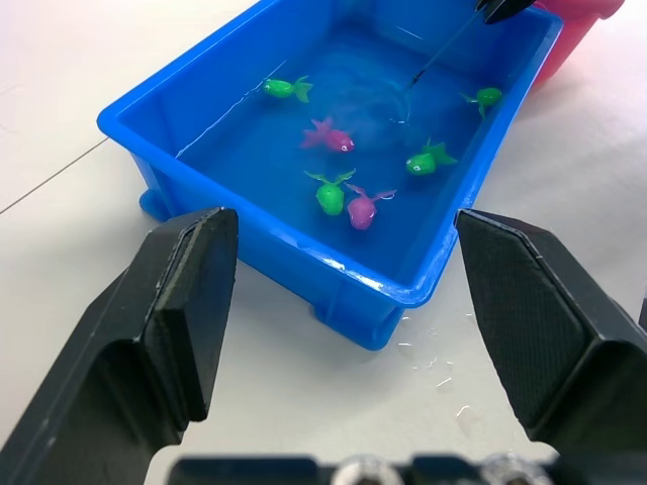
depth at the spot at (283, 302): 23.8 centimeters.
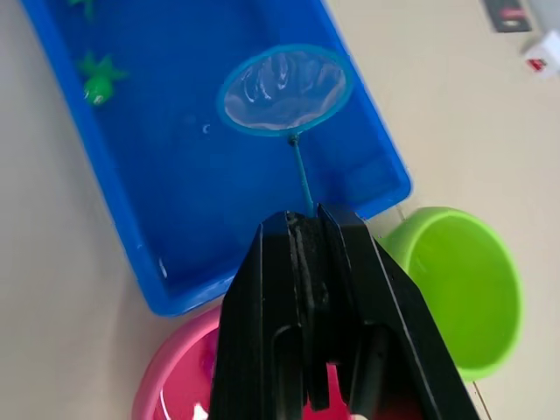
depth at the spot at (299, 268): 6.7 centimeters.
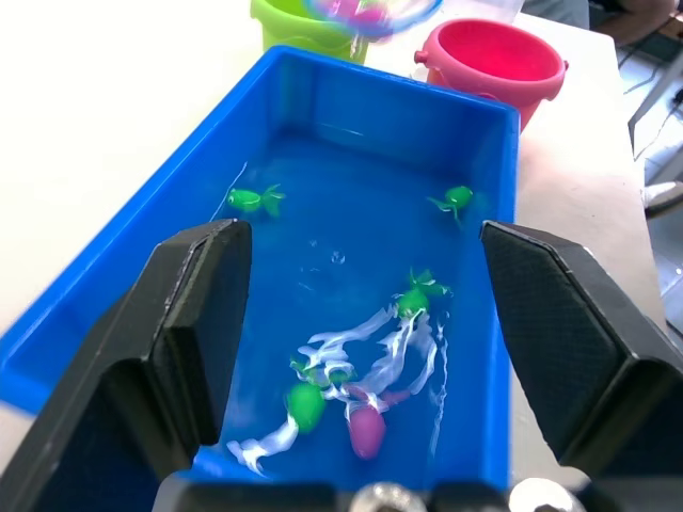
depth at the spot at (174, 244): 7.1 centimeters.
